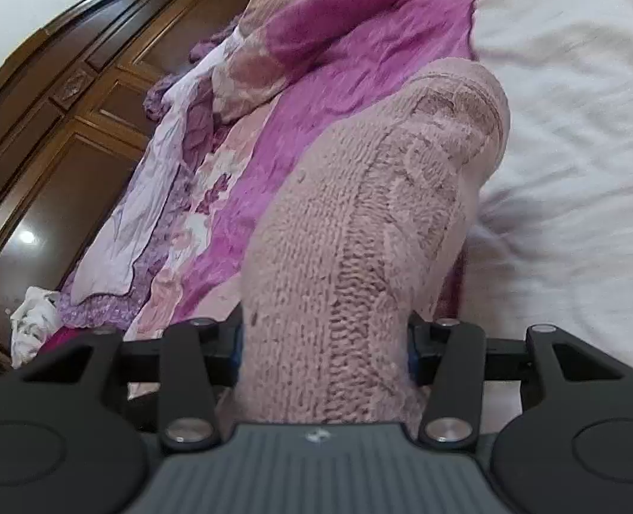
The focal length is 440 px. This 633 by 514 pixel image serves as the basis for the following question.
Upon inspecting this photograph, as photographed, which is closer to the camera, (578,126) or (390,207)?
(390,207)

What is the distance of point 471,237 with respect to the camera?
272 millimetres

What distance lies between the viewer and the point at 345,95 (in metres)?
0.556

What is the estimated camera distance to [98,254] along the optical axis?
2.509 ft

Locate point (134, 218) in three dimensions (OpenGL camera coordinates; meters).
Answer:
(-0.341, 0.065, -0.784)

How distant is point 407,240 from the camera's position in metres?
0.129

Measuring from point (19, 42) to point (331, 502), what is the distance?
166.9cm

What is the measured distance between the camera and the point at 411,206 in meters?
0.135

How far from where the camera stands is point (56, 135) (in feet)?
3.824

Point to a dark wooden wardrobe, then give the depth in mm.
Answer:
[33, 138], 1148 mm

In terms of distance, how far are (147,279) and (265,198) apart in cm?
26.9

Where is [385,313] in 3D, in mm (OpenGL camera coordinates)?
(18, -15, -115)

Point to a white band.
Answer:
[612, 96]

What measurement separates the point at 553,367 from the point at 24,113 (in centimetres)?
150.6

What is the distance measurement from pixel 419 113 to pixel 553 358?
11.3 centimetres

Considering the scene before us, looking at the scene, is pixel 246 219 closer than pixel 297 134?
Yes

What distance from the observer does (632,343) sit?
0.160m

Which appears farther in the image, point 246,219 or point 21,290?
point 21,290

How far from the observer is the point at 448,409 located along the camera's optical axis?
6.6cm
